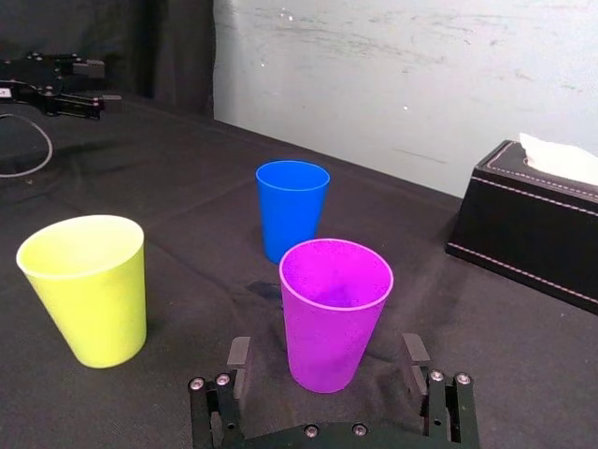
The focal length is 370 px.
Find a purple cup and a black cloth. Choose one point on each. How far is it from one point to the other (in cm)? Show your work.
Purple cup: at (335, 313), depth ~ 17.9 cm
Black cloth: at (178, 179), depth ~ 47.9 cm
Gap across the image ~ 20.7 cm
Depth gap = 47.9 - 17.9 = 30.0 cm
Total distance = sqrt(gap across the image**2 + depth gap**2) = sqrt(20.7**2 + 30.0**2) = 36.4 cm
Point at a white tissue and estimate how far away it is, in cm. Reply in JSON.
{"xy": [562, 159], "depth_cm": 33.0}
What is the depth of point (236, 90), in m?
1.018
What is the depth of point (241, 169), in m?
0.520
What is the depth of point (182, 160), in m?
0.533
